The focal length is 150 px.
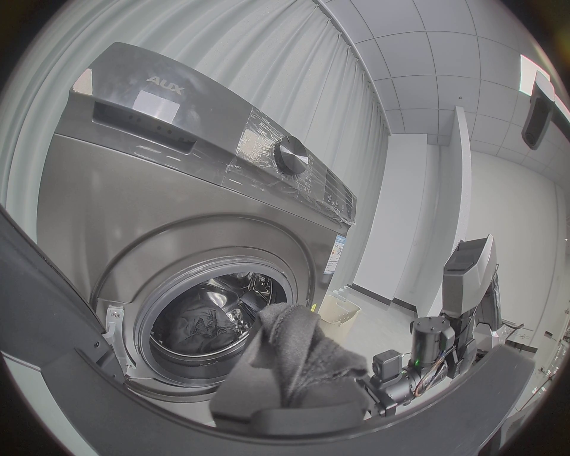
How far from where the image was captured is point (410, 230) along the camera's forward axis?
6.394 feet

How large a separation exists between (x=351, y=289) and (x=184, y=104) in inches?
110.05

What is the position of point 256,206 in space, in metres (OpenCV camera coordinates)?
(-0.039, -0.029, 0.212)

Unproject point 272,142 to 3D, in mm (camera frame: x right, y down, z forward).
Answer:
(-17, -121, 200)

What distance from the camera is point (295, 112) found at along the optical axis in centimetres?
81.5

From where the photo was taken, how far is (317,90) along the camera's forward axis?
2.893 feet

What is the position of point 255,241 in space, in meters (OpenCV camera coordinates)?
(-0.045, 0.021, 0.237)

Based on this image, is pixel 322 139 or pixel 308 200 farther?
pixel 322 139

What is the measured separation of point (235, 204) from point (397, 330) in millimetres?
1946

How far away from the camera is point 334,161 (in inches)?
47.14

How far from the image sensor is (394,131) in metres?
2.19

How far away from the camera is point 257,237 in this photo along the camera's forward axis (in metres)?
0.24

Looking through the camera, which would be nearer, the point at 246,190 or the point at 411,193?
the point at 246,190

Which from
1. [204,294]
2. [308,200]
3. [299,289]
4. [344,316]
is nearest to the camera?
[308,200]

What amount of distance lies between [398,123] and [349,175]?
1930 millimetres

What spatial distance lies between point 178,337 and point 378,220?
107.01 inches

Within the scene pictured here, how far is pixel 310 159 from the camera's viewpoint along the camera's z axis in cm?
26.8

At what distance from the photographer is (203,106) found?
13.0 cm

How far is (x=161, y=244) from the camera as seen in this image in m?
0.15

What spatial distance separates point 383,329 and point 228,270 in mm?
1741

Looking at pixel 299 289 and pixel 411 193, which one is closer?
pixel 299 289

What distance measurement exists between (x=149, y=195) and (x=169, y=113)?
0.09m

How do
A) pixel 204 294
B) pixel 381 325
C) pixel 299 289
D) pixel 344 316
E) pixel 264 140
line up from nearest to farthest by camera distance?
pixel 264 140, pixel 299 289, pixel 204 294, pixel 344 316, pixel 381 325
